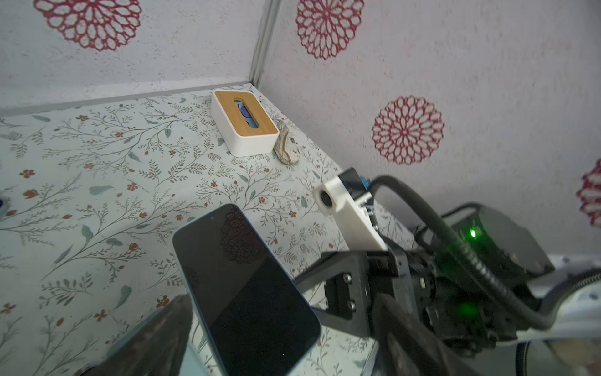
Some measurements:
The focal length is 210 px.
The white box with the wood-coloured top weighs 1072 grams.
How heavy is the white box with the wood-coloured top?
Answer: 1072 grams
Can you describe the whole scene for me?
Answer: A black phone is near a dark robotic gripper, above a surface covered in a leafy floral print. A white box with a wood-coloured top sits towards the back. Pale walls with round red patterns surround the surface.
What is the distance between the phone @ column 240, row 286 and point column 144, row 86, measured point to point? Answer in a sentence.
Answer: I'd say 60 cm.
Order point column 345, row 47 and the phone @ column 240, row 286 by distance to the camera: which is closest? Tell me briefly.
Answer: the phone @ column 240, row 286
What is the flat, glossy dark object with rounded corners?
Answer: A black phone
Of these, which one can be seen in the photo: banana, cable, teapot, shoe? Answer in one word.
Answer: Cable
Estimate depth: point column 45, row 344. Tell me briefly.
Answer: Depth: 24 cm.
